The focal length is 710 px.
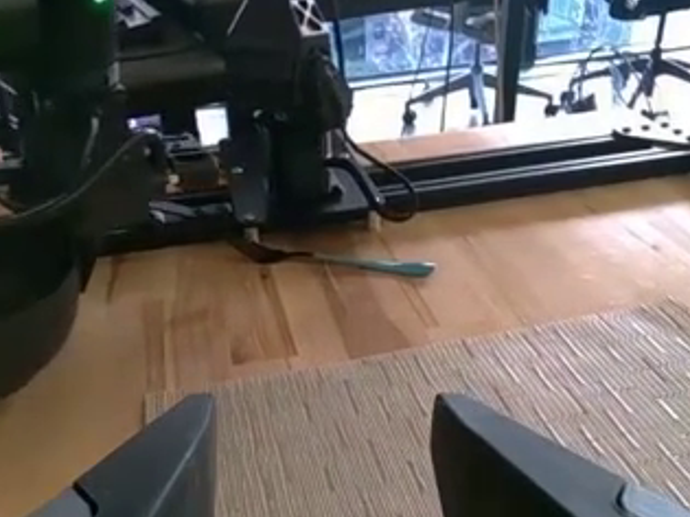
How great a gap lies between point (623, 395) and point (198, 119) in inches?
25.87

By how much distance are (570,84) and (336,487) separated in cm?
323.4

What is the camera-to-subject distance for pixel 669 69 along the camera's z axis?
11.247ft

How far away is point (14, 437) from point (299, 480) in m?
0.175

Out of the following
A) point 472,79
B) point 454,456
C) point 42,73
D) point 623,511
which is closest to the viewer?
point 623,511

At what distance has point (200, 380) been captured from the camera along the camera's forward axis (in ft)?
1.455

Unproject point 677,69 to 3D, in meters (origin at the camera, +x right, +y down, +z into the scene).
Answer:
(1.488, -0.849, 3.416)

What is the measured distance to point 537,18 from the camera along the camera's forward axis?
305.0cm

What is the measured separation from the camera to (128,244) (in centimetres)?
59.4

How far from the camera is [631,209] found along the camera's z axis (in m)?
0.635

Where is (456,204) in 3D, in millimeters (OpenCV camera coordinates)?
(98, -47, 654)

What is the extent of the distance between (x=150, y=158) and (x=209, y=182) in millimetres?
283

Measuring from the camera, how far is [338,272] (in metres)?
0.557

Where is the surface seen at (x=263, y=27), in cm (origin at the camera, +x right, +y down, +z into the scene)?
(-6.4, -17.8, 55.3)

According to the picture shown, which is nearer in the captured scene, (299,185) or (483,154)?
(299,185)

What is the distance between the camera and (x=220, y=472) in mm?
372

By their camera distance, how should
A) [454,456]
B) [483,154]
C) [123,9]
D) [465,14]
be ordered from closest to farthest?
[454,456] → [483,154] → [123,9] → [465,14]

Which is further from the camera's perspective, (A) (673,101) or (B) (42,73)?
(A) (673,101)

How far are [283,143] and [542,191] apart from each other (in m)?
0.241

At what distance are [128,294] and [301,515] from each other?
0.259 meters

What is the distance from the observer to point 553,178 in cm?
66.9

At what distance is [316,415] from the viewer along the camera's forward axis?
41.3cm

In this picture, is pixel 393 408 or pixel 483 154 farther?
pixel 483 154
